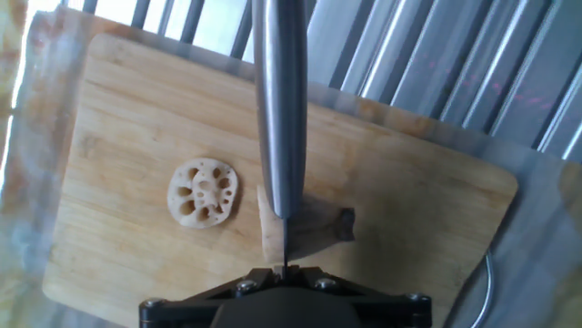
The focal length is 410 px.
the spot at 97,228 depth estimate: 34 cm
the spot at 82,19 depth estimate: 32 cm
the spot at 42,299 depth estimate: 38 cm
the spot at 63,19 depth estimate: 32 cm
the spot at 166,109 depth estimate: 32 cm
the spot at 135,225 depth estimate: 34 cm
